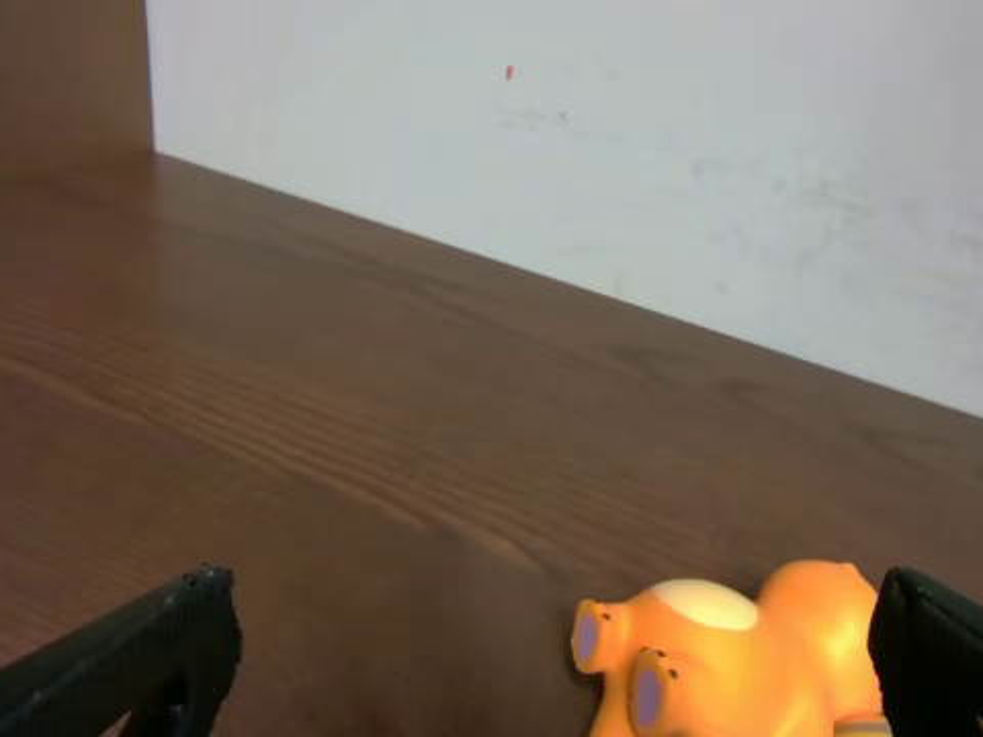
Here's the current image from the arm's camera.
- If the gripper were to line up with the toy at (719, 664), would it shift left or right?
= right
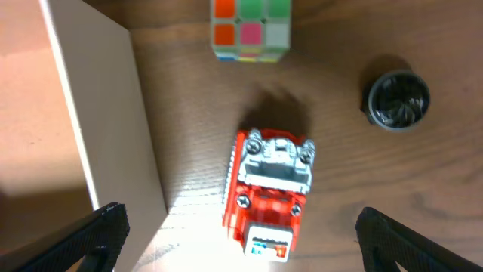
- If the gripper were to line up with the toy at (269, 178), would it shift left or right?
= right
